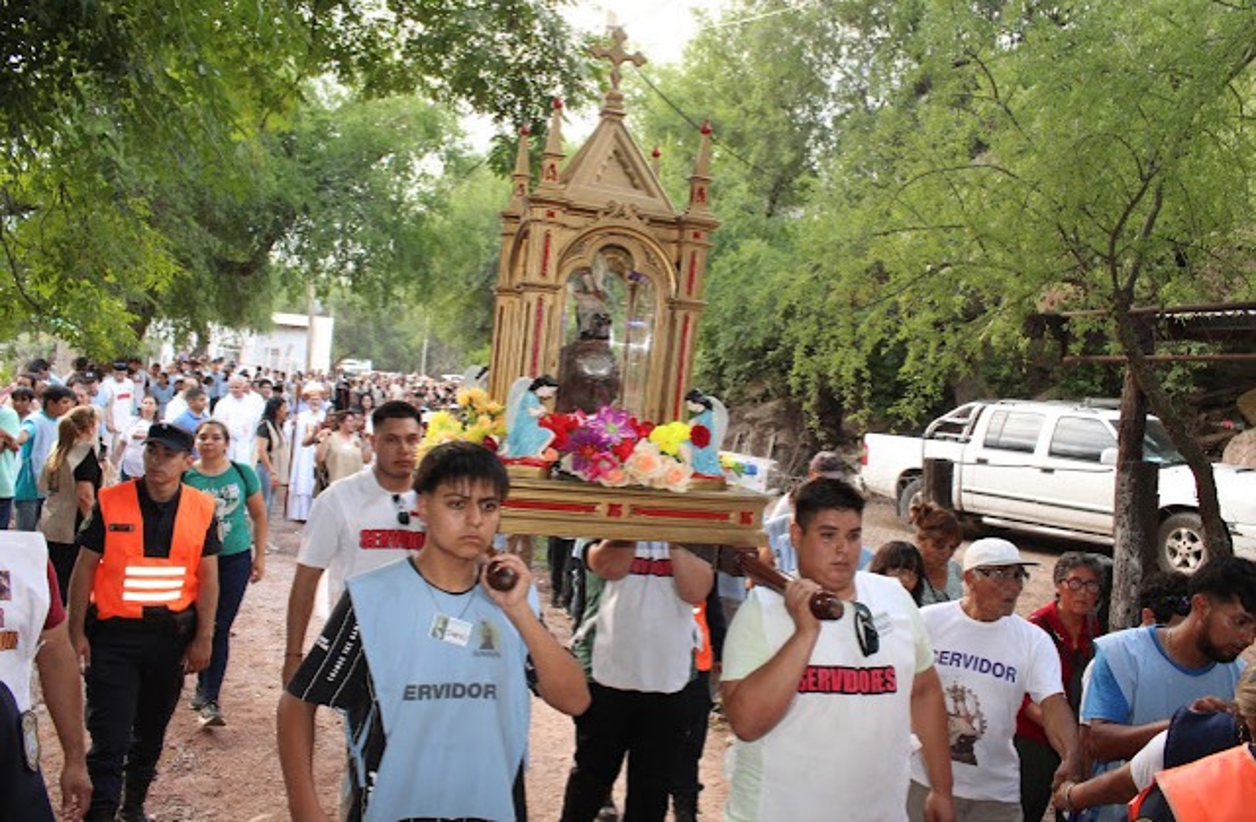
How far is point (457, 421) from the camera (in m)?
5.121
